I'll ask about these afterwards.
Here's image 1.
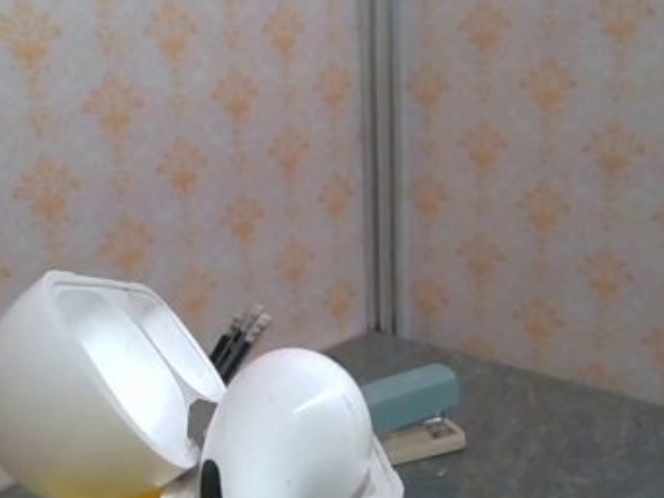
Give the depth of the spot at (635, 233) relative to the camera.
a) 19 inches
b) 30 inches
b) 30 inches
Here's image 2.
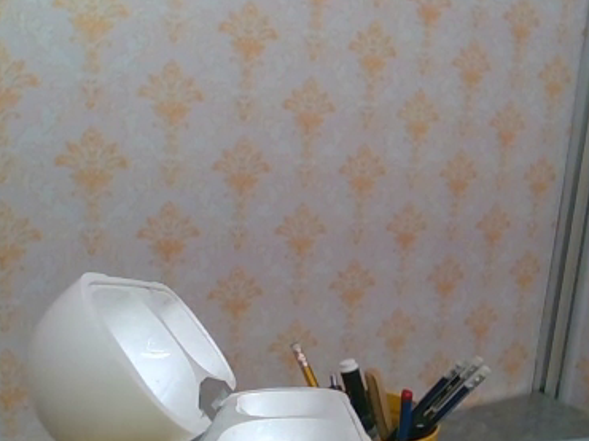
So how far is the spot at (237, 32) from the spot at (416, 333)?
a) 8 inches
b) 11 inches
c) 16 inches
c) 16 inches
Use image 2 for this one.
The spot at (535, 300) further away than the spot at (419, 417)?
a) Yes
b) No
a) Yes
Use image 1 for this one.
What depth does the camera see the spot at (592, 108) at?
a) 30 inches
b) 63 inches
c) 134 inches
a) 30 inches
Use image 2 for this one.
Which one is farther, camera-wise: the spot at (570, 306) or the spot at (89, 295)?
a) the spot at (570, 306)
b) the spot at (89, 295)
a) the spot at (570, 306)
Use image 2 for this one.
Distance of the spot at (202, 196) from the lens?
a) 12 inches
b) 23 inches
b) 23 inches
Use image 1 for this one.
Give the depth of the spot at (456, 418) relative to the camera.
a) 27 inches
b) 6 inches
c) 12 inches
a) 27 inches
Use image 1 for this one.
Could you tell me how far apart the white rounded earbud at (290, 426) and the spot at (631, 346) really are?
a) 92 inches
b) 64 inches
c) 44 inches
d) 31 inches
d) 31 inches
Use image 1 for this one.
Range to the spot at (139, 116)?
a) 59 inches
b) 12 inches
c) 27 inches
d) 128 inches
c) 27 inches
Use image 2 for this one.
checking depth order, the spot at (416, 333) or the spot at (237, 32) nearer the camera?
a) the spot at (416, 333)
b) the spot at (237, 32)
b) the spot at (237, 32)
